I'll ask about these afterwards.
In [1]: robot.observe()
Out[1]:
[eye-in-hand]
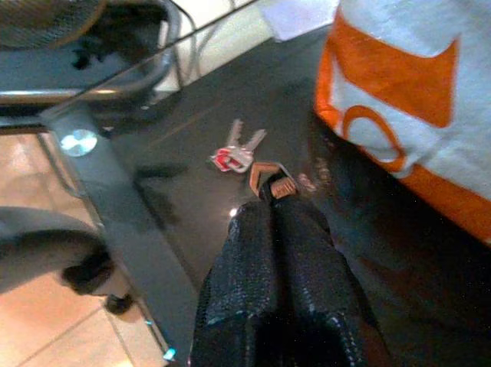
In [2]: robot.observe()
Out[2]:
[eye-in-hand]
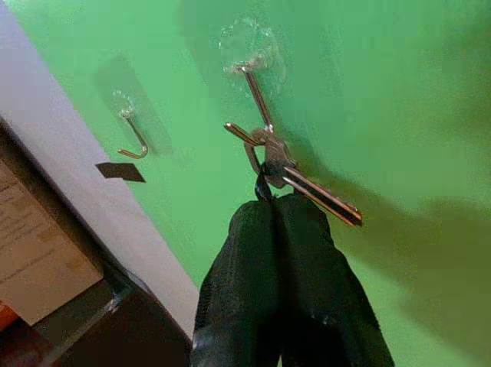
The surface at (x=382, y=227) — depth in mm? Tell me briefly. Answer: 96 millimeters or so.
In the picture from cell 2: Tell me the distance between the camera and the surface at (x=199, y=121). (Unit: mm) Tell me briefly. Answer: Somewhere near 131 millimeters.
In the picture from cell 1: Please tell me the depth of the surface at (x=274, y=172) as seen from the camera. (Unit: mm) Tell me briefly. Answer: Its depth is about 110 millimeters.
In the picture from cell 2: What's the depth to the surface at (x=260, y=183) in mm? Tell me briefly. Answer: Roughly 111 millimeters from the viewpoint.
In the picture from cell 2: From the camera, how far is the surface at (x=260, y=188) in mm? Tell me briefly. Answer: 111 millimeters.
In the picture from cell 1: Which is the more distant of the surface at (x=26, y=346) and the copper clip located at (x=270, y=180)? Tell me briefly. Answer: The surface at (x=26, y=346) is the farther one.
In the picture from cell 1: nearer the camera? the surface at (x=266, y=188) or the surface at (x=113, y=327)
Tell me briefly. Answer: The surface at (x=266, y=188).
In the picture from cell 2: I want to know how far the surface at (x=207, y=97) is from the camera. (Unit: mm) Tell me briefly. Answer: Estimated at 118 millimeters.
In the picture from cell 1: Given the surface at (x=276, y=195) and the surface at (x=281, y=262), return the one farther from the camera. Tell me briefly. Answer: The farther one is the surface at (x=276, y=195).
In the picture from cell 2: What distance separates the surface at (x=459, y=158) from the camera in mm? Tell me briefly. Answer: That's 70 millimeters.
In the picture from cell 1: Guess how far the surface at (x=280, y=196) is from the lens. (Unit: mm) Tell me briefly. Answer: The camera is 98 millimeters from the surface at (x=280, y=196).
